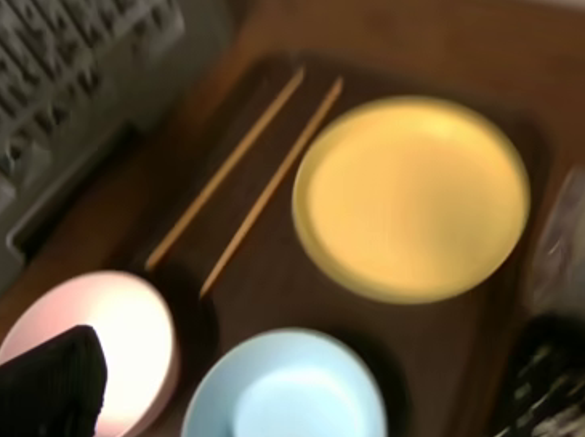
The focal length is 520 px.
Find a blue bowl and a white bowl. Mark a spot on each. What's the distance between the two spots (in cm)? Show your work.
Blue bowl: at (284, 412), depth ≈ 34.0 cm
White bowl: at (106, 301), depth ≈ 37.1 cm
Offset in the image plane ≈ 14.7 cm
Depth offset = 37.1 − 34.0 = 3.1 cm
Distance = √(offset in the image plane² + depth offset²) = √(14.7² + 3.1²) = 15.0 cm
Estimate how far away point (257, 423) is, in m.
0.338
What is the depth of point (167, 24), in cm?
48.0
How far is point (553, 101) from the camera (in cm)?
48.8
